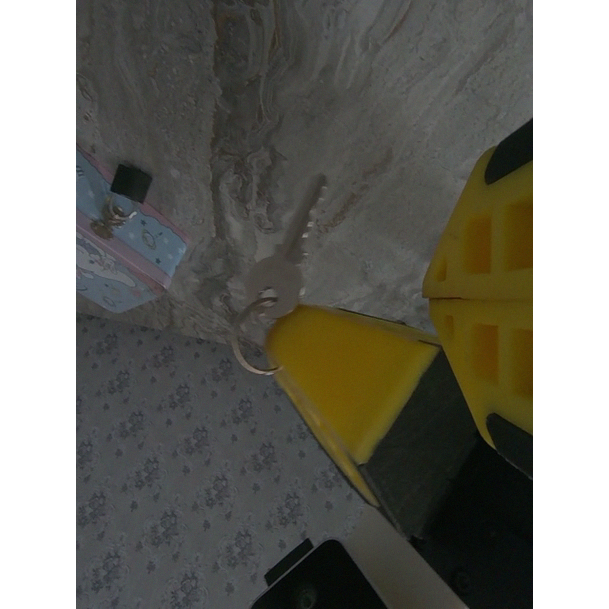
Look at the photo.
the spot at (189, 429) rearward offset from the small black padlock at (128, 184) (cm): 27
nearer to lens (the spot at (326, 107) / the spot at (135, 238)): spot at (326, 107)
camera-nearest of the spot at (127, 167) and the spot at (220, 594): spot at (127, 167)
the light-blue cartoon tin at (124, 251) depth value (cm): 37
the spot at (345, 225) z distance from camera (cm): 37
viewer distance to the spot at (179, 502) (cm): 56
